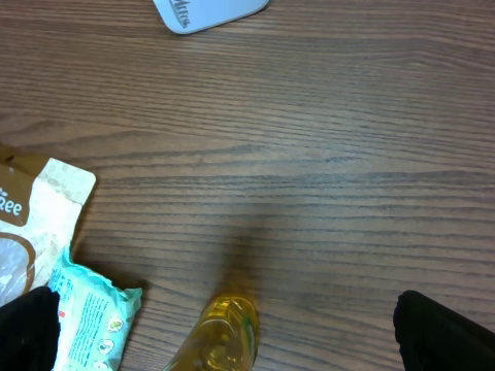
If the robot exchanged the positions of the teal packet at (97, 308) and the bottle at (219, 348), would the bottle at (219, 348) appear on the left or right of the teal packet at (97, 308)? Left.
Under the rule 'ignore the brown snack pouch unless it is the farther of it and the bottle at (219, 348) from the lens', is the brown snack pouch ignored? No.
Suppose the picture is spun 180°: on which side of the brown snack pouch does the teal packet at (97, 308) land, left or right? Left.
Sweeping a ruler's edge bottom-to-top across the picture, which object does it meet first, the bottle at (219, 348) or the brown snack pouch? The bottle.
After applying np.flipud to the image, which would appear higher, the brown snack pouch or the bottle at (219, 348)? The bottle.
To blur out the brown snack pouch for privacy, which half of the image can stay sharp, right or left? Right.
